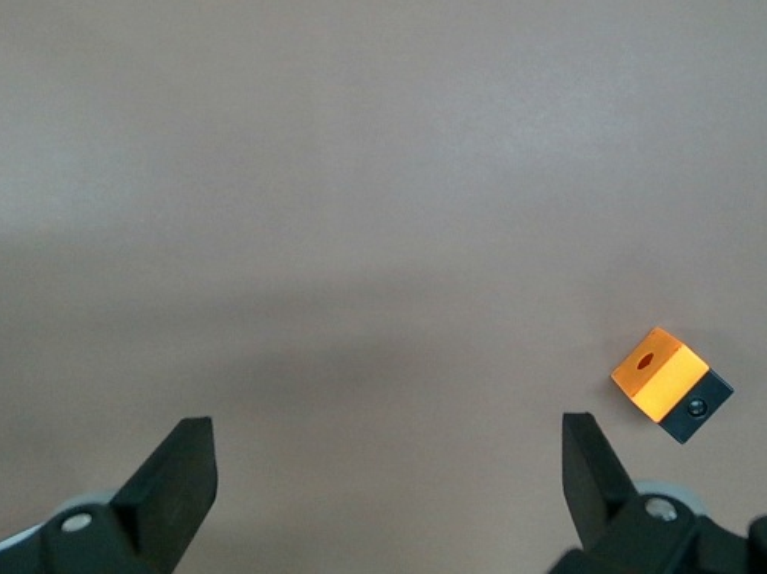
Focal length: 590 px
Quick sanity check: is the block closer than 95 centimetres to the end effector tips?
Yes
